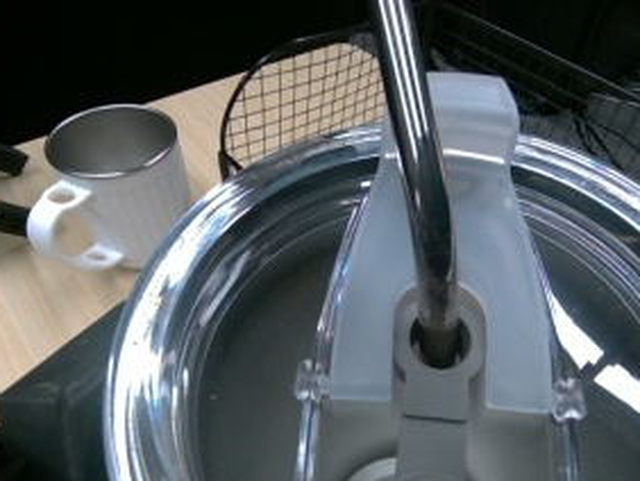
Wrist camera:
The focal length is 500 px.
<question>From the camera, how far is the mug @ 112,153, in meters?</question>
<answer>0.376</answer>
